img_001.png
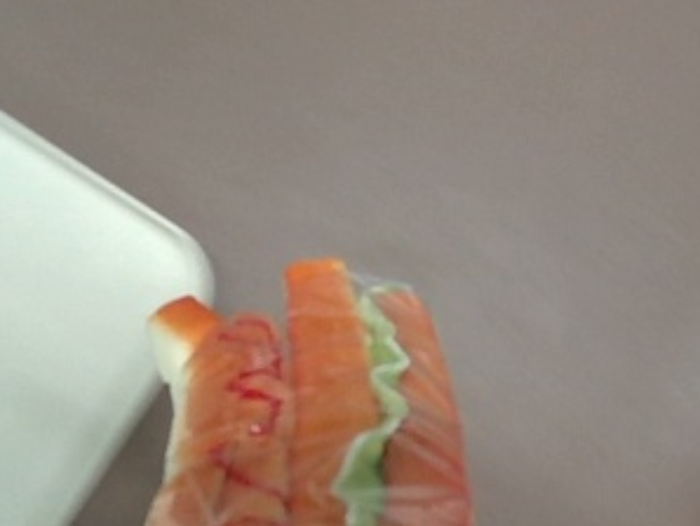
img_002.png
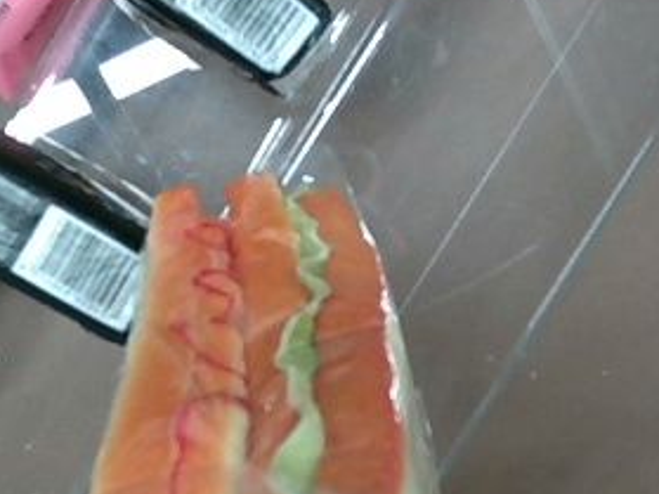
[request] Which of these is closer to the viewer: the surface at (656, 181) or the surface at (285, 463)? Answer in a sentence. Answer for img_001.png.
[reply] Comparing the surface at (656, 181) and the surface at (285, 463), the smaller distance from the camera belongs to the surface at (285, 463).
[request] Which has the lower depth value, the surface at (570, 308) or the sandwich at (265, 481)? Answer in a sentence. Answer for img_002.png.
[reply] Comparing the surface at (570, 308) and the sandwich at (265, 481), the smaller distance from the camera belongs to the sandwich at (265, 481).
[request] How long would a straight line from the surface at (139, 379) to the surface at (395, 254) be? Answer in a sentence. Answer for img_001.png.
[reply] Measured point to point, the surface at (139, 379) and the surface at (395, 254) are 14.5cm apart.
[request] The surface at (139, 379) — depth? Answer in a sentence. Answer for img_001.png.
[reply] From the look of it, the surface at (139, 379) is 46.1cm from the camera.
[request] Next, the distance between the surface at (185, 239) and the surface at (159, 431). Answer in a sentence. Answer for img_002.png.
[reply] distance from the surface at (185, 239) to the surface at (159, 431) is roughly 6.3cm
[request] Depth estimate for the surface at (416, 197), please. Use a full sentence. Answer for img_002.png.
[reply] The camera's distance to the surface at (416, 197) comes out to 37.0cm.
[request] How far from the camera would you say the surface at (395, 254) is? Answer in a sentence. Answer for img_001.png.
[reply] Relative to the camera, the surface at (395, 254) sits at a depth of 46.7cm.
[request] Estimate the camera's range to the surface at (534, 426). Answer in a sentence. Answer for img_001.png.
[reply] In camera coordinates, the surface at (534, 426) has a depth of 46.1cm.
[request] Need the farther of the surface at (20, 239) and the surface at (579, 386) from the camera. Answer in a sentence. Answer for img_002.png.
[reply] From the camera's viewpoint, the farther of the surface at (20, 239) and the surface at (579, 386) is the surface at (579, 386).
